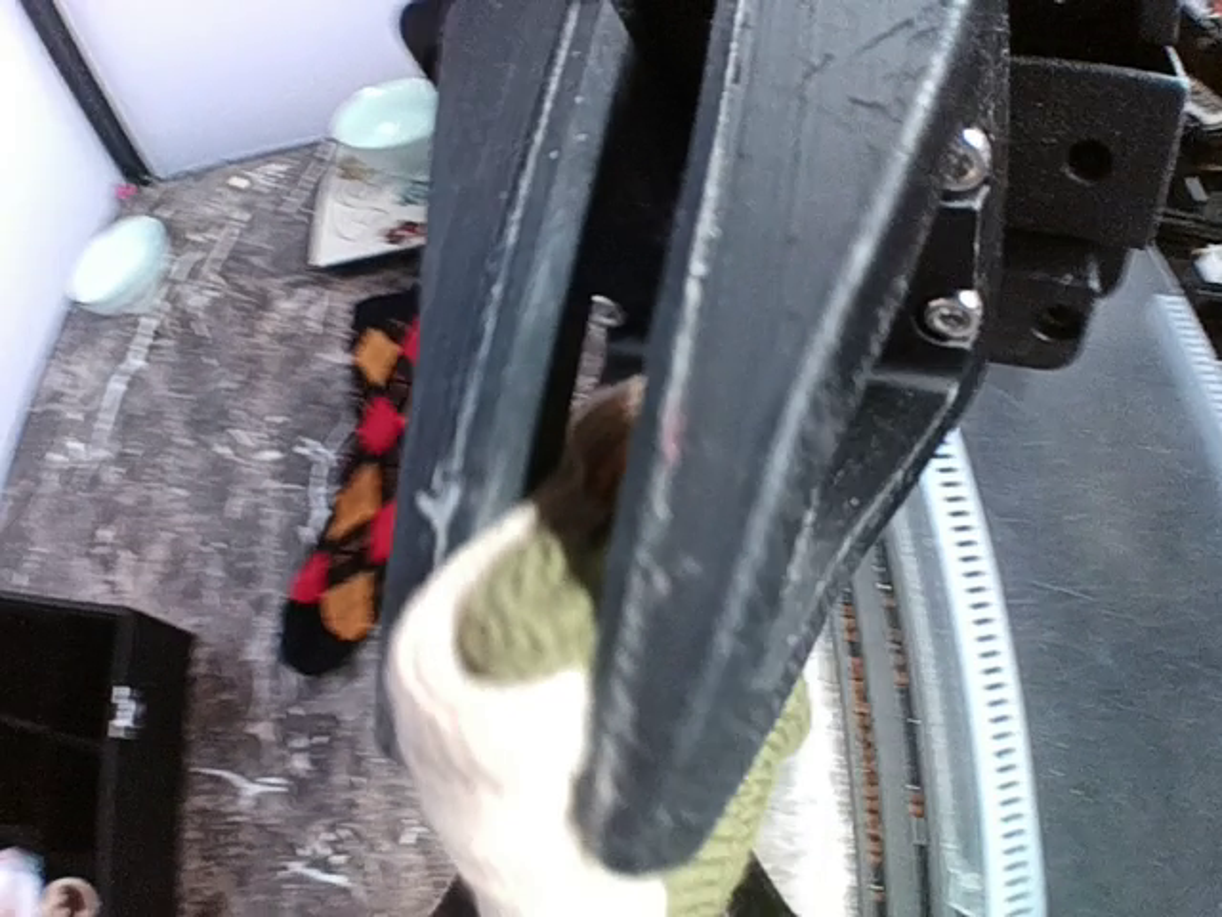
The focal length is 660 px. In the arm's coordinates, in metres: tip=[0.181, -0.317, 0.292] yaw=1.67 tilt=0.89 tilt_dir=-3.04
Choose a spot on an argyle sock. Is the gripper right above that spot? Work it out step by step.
Argyle sock: pixel (337, 583)
Going straight down, the gripper lands at: (611, 808)
Gap right in the picture: about -0.174 m
Gap up in the picture: about 0.118 m
Picture right, in the arm's axes = (cos(yaw), sin(yaw)) = (cos(1.67), sin(1.67)) = (-0.099, 0.995)
Picture up, in the arm's axes = (-sin(yaw), cos(yaw)) = (-0.995, -0.099)
Move = gap right * picture right + gap up * picture up = -0.174 * (-0.099, 0.995) + 0.118 * (-0.995, -0.099) = (-0.100, -0.185) m
Goal = tip + move = (0.181, -0.317) + (-0.100, -0.185) = (0.081, -0.502) m
Distance to move = sqrt((-0.100)^2 + (-0.185)^2) = 0.210 m
Lined up (within 0.02 m)? 0.210 >= 0.02, so no
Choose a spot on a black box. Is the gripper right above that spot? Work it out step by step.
Black box: pixel (90, 673)
Going straight down, the gripper lands at: (611, 808)
Gap right in the picture: about -0.363 m
Gap up in the picture: about 0.037 m
Picture right, in the arm's axes = (cos(yaw), sin(yaw)) = (cos(1.67), sin(1.67)) = (-0.099, 0.995)
Picture up, in the arm's axes = (-sin(yaw), cos(yaw)) = (-0.995, -0.099)
Move = gap right * picture right + gap up * picture up = -0.363 * (-0.099, 0.995) + 0.037 * (-0.995, -0.099) = (-0.001, -0.365) m
Goal = tip + move = (0.181, -0.317) + (-0.001, -0.365) = (0.180, -0.682) m
Distance to move = sqrt((-0.001)^2 + (-0.365)^2) = 0.365 m
Lined up (within 0.02 m)? 0.365 >= 0.02, so no
